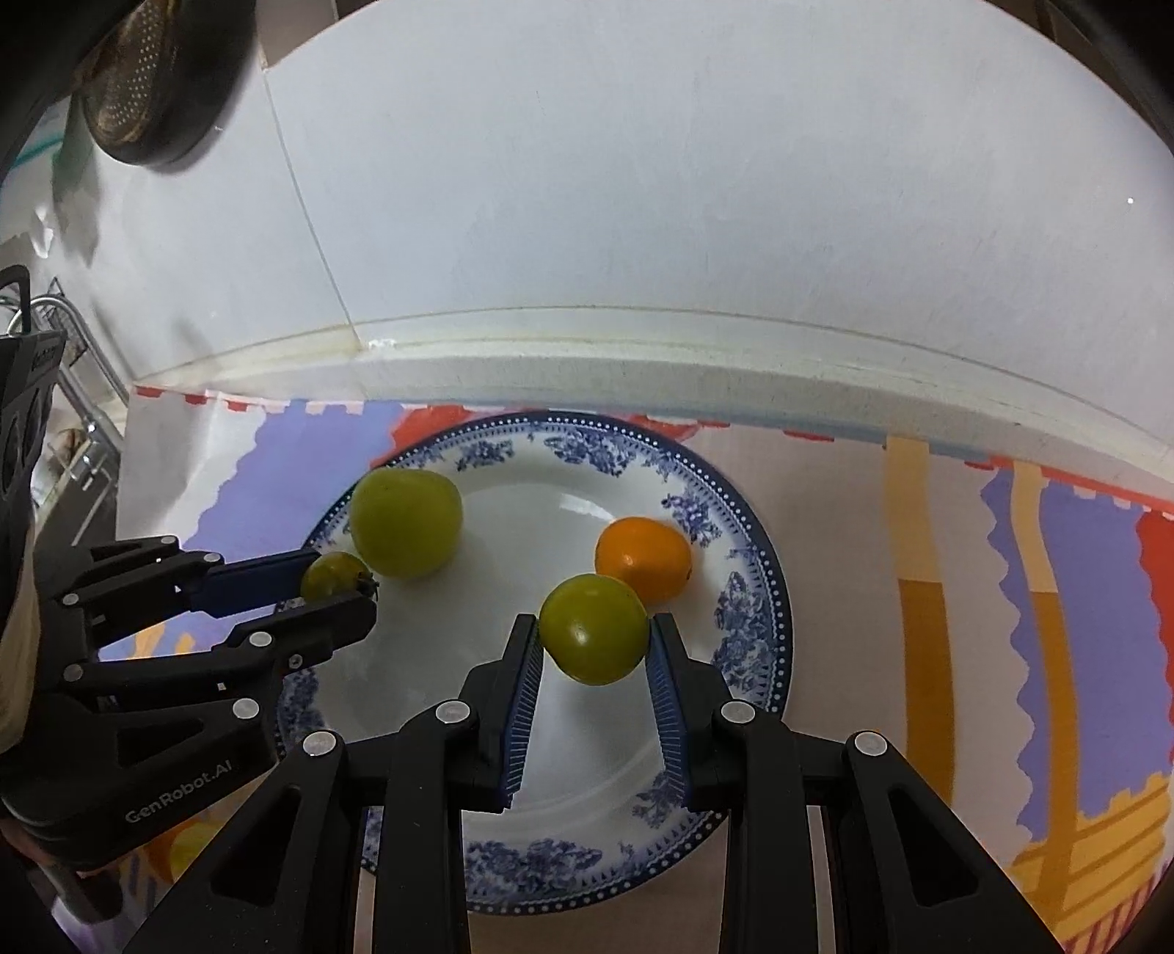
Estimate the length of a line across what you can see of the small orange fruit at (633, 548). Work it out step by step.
Physical span ≈ 3.6 cm
Edges: (604, 529), (686, 584)
Span in the image = √((686 - 604)² + (584 - 529)²) = 99 px
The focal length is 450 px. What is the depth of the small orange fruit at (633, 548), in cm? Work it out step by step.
Distance = focal length × physical span / span in the image = 450 × 3.6 / 99 = 16.4 cm
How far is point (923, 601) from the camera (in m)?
0.152
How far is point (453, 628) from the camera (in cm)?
17.1
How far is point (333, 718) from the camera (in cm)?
14.4
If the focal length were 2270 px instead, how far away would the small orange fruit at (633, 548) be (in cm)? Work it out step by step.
Distance = focal length × physical span / span in the image = 2270 × 3.6 / 99 = 82.5 cm
